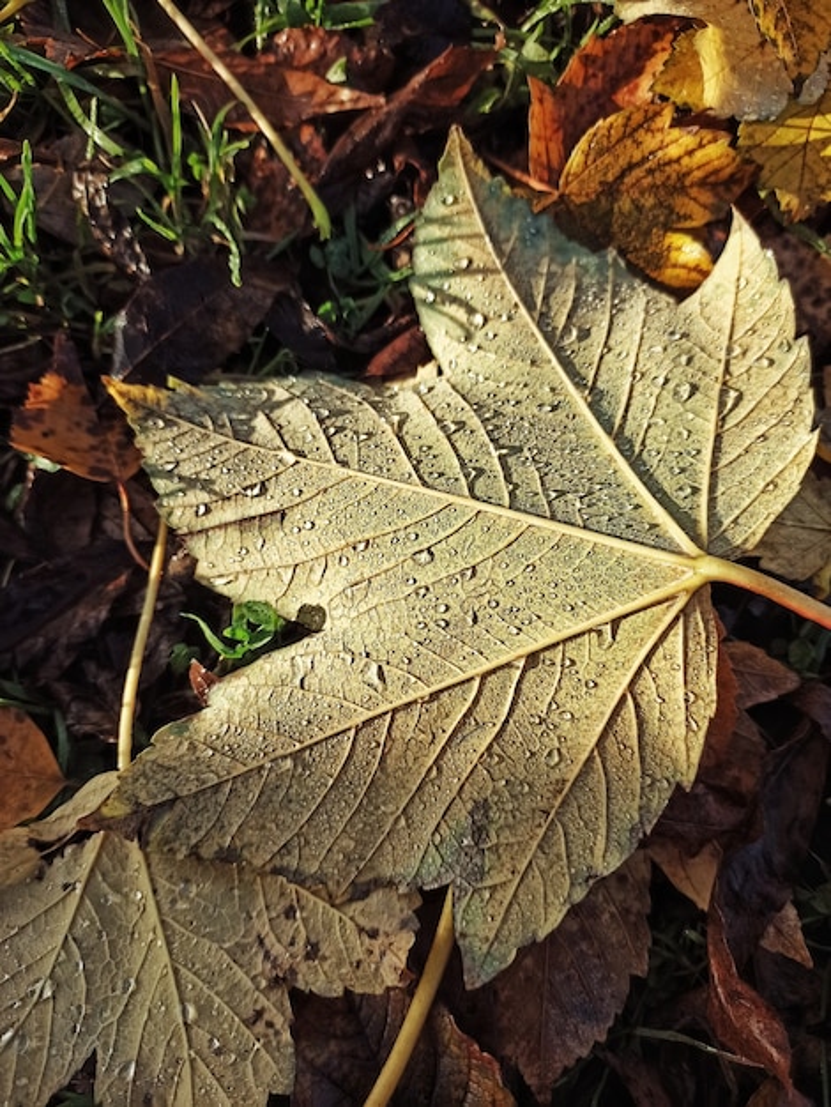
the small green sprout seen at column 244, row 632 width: 1.5 centimeters
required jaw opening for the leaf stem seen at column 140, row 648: 0.2 centimeters
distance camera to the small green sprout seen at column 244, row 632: 30.0 centimeters
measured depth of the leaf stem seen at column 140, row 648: 30.3 centimeters
